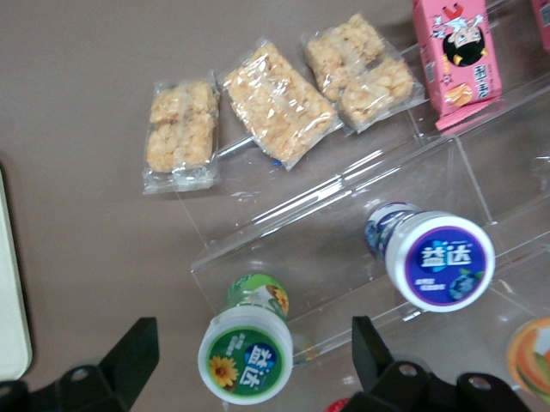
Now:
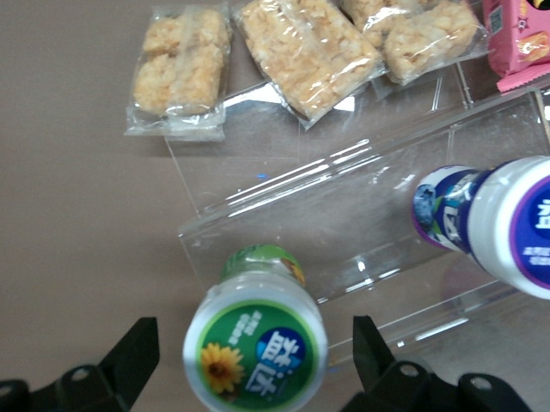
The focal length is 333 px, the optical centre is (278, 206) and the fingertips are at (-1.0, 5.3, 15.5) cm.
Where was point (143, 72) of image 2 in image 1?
[152, 140]
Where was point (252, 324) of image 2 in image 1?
[239, 342]
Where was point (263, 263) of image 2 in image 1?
[250, 294]
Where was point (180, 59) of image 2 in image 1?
[180, 128]
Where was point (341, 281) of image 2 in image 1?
[317, 295]
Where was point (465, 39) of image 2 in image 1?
[403, 93]
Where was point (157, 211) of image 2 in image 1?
[174, 245]
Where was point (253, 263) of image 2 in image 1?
[243, 294]
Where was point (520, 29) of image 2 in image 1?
[446, 83]
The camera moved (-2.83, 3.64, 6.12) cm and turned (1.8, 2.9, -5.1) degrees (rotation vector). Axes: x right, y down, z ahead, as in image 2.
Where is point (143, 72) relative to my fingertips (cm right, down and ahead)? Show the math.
Same point in image 1: (152, 140)
Lens distortion: small
Without the rotation = (152, 140) rotated by (-1.8, -2.9, 5.1) degrees = (139, 138)
Disparity in y = 138 - 72 = 66 px
Pixels from centre = 138 - 206 = -68 px
Depth = (focal length * move down - pixels from centre * move ahead) / disparity = (333 * 3.64 - (-68) * 6.12) / 66 = (1212.12 - (-416.16)) / 66 = 1628.28 / 66 = 24.7 cm
Right of the camera ≈ -10.1 cm
Down from the camera ≈ -10.1 cm
From the fingertips = (right, down, depth) - fingertips = (-10.1, -10.1, 24.7) - (-1.0, 5.3, 15.5) = (-9.1, -15.4, 9.2) cm
Is that point where the fingertips would close? no
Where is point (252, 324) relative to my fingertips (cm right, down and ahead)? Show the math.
Same point in image 1: (239, 342)
Lens distortion: small
Without the rotation = (239, 342) rotated by (-1.8, -2.9, 5.1) degrees = (208, 351)
Disparity in x = 208 - 252 = -44 px
Pixels from centre = 208 - 278 = -70 px
Depth = (focal length * move right - pixels from centre * move ahead) / disparity = (333 * (-2.83) - (-70) * 6.12) / (-44) = (-942.39 - (-428.4)) / (-44) = -513.99 / (-44) = 11.7 cm
Right of the camera = (x - centre x) * depth / focal length = (252 - 278) * 11.7 / 333 = -0.9 cm
Down from the camera = (y - centre y) * depth / focal length = (324 - 206) * 11.7 / 333 = 4.1 cm
From the fingertips = (right, down, depth) - fingertips = (-0.9, 4.1, 11.7) - (-1.0, 5.3, 15.5) = (0.1, -1.2, -3.8) cm
Is that point where the fingertips would close? maybe
